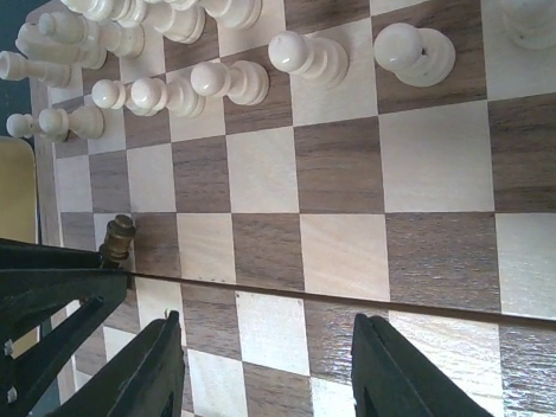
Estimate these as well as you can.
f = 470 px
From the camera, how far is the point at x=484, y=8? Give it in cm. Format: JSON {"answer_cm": 12.1}
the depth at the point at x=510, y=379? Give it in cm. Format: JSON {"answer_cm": 12.9}
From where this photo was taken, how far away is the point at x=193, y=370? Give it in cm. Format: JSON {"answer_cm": 20.1}
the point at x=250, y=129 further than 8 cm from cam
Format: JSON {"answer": true}
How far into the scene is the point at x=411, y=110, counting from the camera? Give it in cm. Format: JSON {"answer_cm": 13.5}
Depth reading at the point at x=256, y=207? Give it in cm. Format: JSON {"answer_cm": 17.1}
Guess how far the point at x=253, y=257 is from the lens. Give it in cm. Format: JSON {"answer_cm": 17.4}
